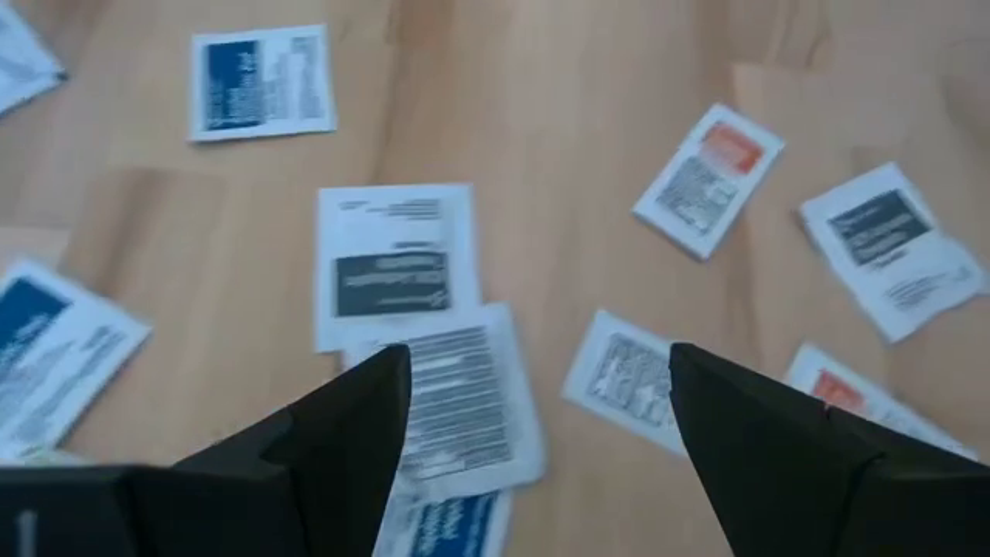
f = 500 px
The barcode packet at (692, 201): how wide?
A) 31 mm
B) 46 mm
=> A) 31 mm
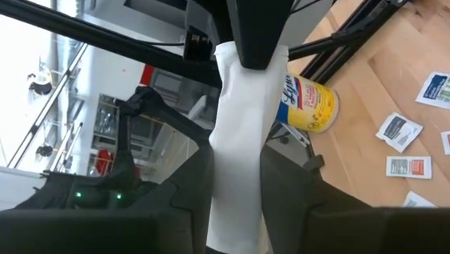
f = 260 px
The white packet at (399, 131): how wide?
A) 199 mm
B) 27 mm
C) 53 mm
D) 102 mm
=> C) 53 mm
